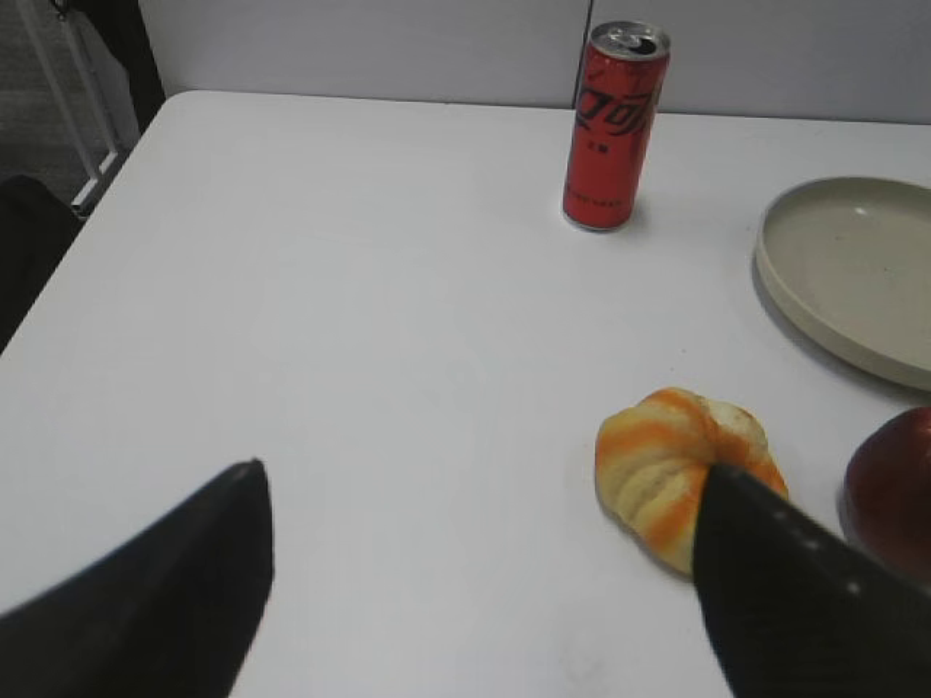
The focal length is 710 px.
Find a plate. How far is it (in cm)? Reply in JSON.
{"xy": [857, 275], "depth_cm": 49.7}
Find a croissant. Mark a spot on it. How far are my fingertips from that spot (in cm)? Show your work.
Where the fingertips would meet: pixel (482, 521), depth ~ 12.0 cm
Croissant: pixel (681, 473), depth ~ 31.5 cm
Forward = object depth - fingertip depth = 31.5 - 12.0 = 19.5 cm
Right of the fingertips ~ 9.1 cm
Down from the fingertips ~ 3.1 cm
Total distance = sqrt(forward**2 + right**2 + down**2) = sqrt(19.5**2 + 9.1**2 + 3.1**2) = 21.7 cm
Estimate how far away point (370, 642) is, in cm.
31.4
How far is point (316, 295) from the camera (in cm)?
46.8
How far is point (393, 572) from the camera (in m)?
0.336
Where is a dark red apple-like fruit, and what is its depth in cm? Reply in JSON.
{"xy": [896, 493], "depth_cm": 31.2}
